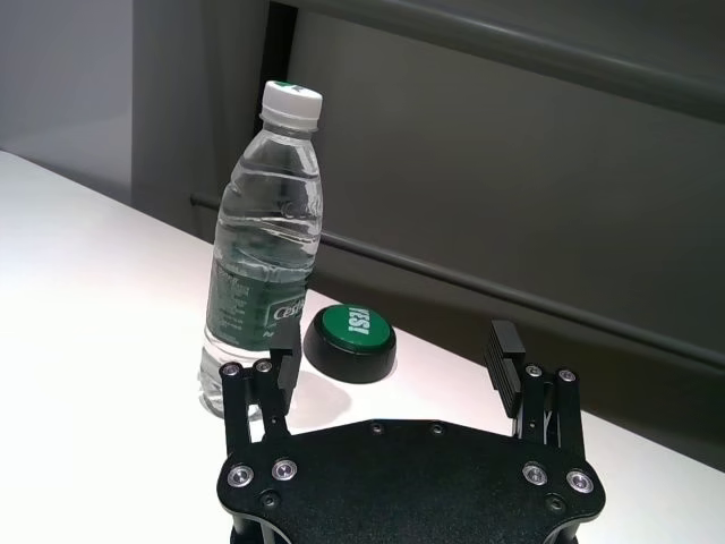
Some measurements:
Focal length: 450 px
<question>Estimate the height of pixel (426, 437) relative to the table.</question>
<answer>0.175 m</answer>
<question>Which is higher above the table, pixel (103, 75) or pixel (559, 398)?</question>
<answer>pixel (559, 398)</answer>
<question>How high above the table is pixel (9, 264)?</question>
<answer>0.000 m</answer>
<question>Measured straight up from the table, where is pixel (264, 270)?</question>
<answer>0.133 m</answer>
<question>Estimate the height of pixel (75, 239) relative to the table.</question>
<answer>0.000 m</answer>
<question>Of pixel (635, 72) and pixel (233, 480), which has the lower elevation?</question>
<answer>pixel (233, 480)</answer>
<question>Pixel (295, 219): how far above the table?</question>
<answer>0.164 m</answer>
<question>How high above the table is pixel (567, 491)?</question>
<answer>0.179 m</answer>
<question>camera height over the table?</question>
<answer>0.250 m</answer>
